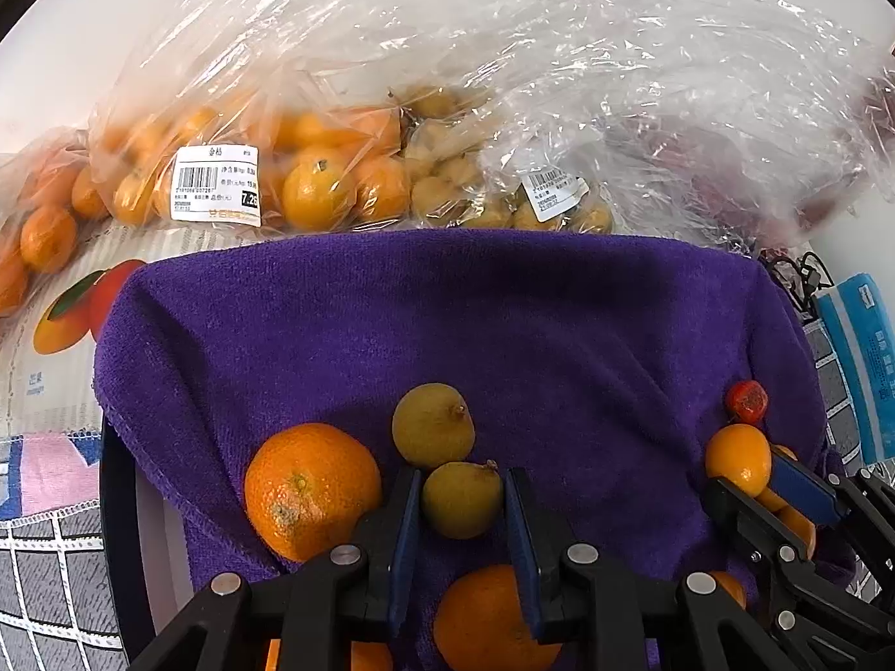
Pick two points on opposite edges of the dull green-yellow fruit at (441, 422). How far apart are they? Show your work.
Physical size ≈ 2.5 cm
Opposite edges: (392, 436), (469, 415)
Size in pixels = √((469 − 392)² + (436 − 415)²) = 80 px
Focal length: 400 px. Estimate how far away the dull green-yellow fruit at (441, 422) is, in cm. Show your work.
Depth = focal length × physical size ÷ size in pixels = 400 × 2.5 ÷ 80 = 12.5 cm
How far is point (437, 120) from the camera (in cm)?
17.0
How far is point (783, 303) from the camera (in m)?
0.184
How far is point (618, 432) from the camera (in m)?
0.153
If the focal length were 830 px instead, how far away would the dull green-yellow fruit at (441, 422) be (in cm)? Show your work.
Depth = focal length × physical size ÷ size in pixels = 830 × 2.5 ÷ 80 = 25.9 cm
